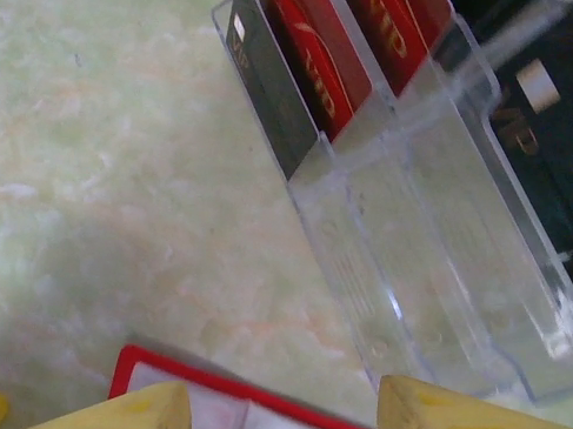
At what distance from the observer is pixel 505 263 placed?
211mm

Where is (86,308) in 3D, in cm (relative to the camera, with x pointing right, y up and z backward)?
(-11.5, -5.4, -25.9)

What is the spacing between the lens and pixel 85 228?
263mm

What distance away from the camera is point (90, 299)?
0.851ft

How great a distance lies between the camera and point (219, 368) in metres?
0.238

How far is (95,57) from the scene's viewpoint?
271 mm

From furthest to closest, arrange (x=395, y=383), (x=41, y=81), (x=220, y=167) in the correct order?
(x=41, y=81)
(x=220, y=167)
(x=395, y=383)

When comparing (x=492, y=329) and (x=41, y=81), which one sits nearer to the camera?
(x=492, y=329)

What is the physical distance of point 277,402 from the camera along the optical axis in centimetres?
22.8

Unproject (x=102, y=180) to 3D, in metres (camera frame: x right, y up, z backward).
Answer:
(-0.107, 0.020, -0.263)

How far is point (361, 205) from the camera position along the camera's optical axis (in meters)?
0.228

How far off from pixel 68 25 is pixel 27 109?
5.8 cm

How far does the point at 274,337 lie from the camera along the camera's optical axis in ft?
0.764

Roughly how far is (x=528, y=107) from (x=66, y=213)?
243 mm

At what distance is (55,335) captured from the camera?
0.263 m

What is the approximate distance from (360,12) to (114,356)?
0.215 m

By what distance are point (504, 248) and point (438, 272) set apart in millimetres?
31

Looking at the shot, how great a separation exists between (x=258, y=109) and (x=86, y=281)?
13.9 cm

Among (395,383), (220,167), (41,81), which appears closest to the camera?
(395,383)

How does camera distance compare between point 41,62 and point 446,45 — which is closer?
point 446,45

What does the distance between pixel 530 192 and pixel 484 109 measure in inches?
1.13

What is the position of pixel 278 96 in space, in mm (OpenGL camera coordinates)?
(-4, 53, -206)
